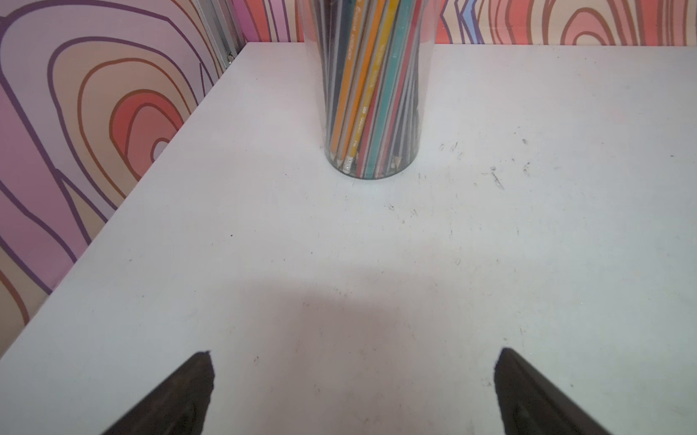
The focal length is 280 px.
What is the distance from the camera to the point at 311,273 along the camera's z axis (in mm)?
191

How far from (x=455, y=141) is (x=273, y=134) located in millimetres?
172

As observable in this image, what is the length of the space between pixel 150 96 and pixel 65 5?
95 millimetres

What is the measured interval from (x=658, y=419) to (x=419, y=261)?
5.03 inches

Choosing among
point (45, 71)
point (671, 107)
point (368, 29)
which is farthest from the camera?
point (671, 107)

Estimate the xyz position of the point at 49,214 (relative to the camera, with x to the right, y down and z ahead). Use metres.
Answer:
(-0.262, -0.003, 0.245)

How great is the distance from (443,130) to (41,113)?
1.128ft

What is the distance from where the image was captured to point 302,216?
218 millimetres

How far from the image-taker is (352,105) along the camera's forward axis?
0.186 m

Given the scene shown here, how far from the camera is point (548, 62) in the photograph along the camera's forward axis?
30.3 cm

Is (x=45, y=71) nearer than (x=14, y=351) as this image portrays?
No

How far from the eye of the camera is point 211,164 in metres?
0.259

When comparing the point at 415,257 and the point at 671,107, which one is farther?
the point at 671,107

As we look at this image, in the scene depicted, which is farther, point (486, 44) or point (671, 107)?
point (486, 44)

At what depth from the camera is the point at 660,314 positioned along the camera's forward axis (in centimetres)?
15.9

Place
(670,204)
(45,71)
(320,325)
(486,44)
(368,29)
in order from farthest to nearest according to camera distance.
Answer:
(486,44), (45,71), (670,204), (320,325), (368,29)

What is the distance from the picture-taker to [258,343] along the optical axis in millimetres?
169

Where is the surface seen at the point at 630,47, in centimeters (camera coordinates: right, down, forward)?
(31.2, -17.6, 30.7)

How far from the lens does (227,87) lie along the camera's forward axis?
0.332 m

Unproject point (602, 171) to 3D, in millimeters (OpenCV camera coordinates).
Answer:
(196, -34, 216)

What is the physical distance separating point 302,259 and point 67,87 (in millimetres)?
260

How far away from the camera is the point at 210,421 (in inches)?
5.89

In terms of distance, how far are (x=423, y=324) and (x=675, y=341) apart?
0.131 meters
